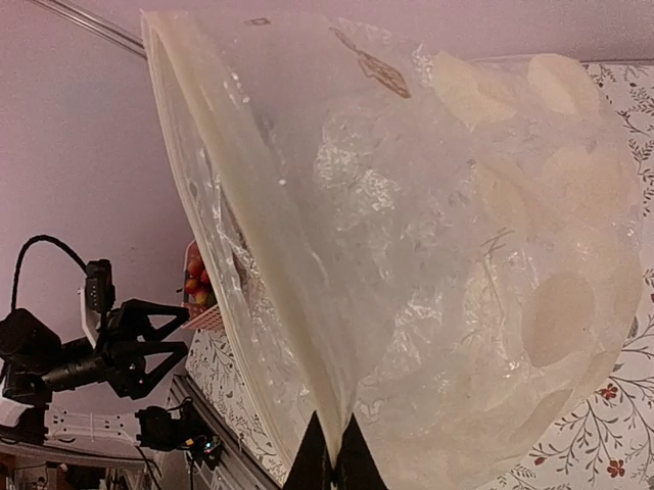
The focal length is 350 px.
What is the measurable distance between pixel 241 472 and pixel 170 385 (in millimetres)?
409

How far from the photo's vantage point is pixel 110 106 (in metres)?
0.647

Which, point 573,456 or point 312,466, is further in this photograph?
point 573,456

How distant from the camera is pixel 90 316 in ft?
0.991

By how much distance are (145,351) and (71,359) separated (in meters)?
0.109

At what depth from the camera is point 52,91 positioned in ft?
1.796

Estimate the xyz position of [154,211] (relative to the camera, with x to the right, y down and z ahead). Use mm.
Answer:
(-412, -75, 753)

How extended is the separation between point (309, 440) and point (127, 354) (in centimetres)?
31.3

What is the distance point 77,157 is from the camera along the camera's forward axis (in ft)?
2.013

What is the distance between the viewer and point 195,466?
0.631 meters

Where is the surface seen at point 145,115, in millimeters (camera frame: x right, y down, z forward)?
(-431, -300, 706)

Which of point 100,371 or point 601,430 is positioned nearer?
point 601,430

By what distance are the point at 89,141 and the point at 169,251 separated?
32.8cm

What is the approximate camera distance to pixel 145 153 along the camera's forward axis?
721 mm

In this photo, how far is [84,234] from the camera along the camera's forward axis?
0.647 meters

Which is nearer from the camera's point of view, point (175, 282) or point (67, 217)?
point (67, 217)

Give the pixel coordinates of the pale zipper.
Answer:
(235, 204)

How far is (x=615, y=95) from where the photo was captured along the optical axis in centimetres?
29.0
